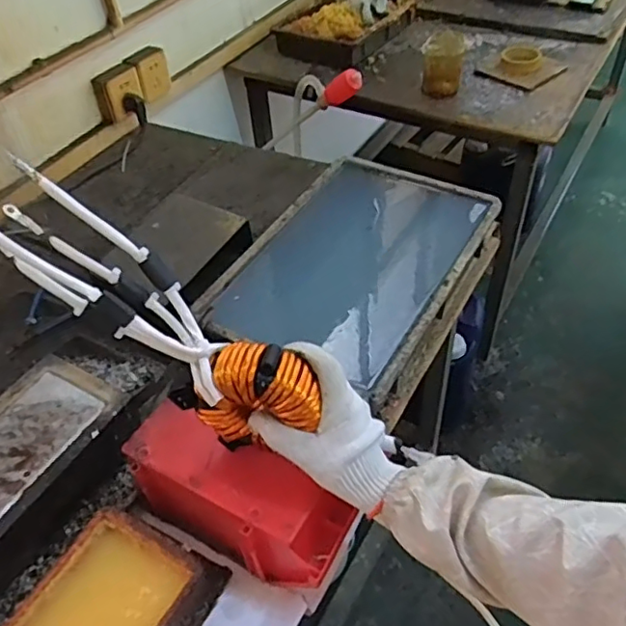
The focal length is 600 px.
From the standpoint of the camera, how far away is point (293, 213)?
0.944 m

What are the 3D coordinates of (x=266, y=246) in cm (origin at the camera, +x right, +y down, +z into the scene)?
(-7.0, -10.0, 90.2)

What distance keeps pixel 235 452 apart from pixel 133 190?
0.735 meters

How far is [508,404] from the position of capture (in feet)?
5.441

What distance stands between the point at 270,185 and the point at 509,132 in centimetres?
50.1

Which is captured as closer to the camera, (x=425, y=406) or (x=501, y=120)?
(x=501, y=120)

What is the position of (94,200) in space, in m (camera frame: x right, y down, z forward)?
(-0.417, -0.215, 1.141)

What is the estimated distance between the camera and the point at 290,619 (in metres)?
0.573

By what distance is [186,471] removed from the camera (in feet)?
1.927

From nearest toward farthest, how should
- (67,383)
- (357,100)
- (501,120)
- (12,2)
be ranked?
(67,383) → (12,2) → (501,120) → (357,100)

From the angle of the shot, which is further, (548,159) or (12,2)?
(548,159)

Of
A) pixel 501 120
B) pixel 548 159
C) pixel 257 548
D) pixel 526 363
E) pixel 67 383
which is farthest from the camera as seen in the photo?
pixel 548 159

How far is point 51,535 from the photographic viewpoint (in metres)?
0.647

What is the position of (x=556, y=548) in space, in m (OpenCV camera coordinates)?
(0.170, 0.164, 0.417)

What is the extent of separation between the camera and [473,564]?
0.458 metres

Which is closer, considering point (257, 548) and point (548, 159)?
point (257, 548)

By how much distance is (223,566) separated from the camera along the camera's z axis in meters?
0.620

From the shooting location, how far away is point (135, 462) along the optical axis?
0.601 metres

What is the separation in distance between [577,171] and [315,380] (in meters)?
2.117

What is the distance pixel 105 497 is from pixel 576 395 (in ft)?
4.447

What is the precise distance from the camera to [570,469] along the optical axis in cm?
147.5

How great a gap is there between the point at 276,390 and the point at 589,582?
0.261 m

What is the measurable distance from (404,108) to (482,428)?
2.782 feet
